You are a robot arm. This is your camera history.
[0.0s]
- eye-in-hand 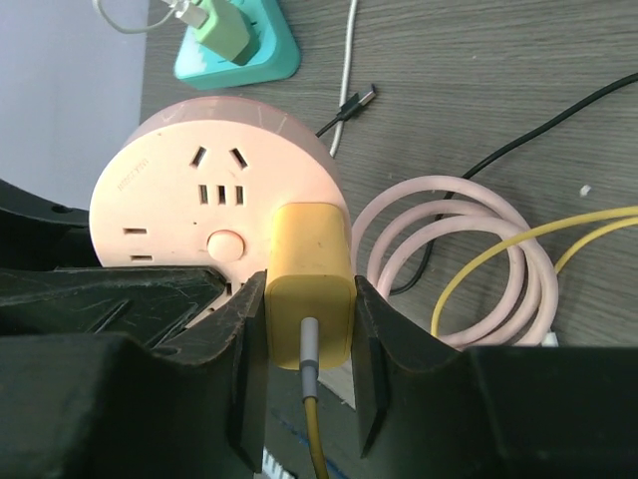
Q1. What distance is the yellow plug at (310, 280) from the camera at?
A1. 116 millimetres

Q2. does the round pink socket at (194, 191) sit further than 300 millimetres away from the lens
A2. No

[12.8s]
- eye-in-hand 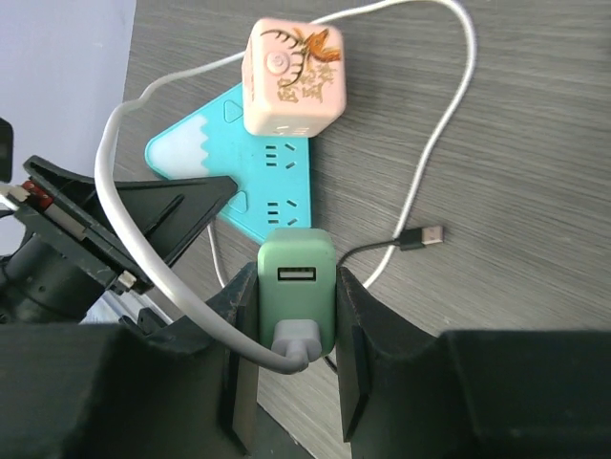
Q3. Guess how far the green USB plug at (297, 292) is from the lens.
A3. 119 millimetres

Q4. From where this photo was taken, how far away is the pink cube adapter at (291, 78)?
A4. 217 millimetres

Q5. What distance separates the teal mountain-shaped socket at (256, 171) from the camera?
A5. 268 millimetres

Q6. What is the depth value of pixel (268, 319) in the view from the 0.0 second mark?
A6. 125 millimetres

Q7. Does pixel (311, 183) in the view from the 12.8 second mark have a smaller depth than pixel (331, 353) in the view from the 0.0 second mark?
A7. No

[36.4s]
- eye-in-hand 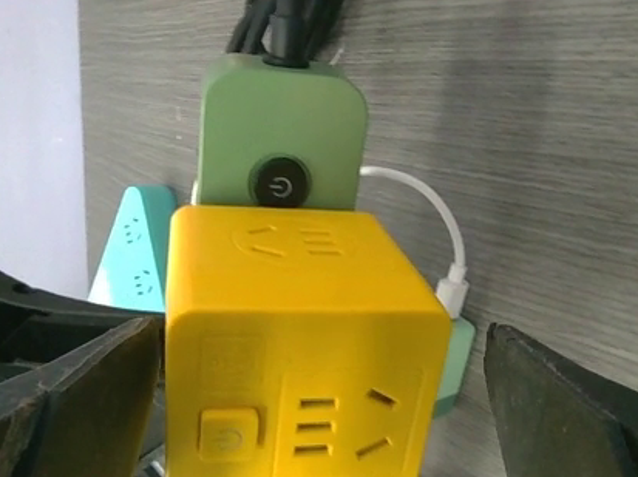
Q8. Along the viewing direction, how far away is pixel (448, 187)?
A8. 258 millimetres

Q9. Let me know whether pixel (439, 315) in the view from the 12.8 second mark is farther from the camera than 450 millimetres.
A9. No

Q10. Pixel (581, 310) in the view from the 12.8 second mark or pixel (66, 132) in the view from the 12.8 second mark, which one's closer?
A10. Pixel (581, 310) in the view from the 12.8 second mark

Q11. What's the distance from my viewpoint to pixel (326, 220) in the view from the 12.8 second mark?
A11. 299 millimetres

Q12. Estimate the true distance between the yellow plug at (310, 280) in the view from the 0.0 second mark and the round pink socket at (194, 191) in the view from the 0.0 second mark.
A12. 56 millimetres

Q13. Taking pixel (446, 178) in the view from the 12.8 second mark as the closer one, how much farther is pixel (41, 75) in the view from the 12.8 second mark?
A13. 227 millimetres

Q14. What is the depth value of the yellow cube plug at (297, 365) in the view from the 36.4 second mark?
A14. 118 millimetres

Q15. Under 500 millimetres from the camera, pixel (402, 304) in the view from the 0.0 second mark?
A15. Yes

